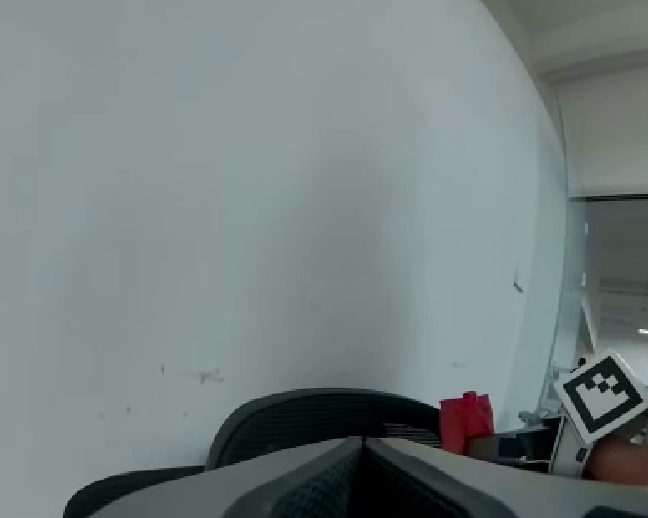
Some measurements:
Let me check the distance from the surface at <384, 368> to the cloth at <465, 420>. I need it in centimeters. approx. 17.1 cm
Give me the range from the camera to the cloth at <465, 420>. I need it in centimeters. approx. 20.8 cm
distance camera the surface at <415, 448>
I need it in centimeters. approx. 7.8 cm
Tell me by how much the surface at <289, 161> is farther from the camera than the surface at <206, 430>. I need it in centimeters. approx. 8.6 cm
the depth at the surface at <384, 368>, in centimeters? approx. 37.0 cm
How far does the camera sit from the surface at <136, 363>, in centimeters? approx. 21.9 cm
Which is at a greater distance from the camera, the surface at <204, 106> or the surface at <206, 433>? the surface at <204, 106>
Work out how far the surface at <415, 448> is from the surface at <206, 433>. I need it in centimeters. approx. 26.6 cm
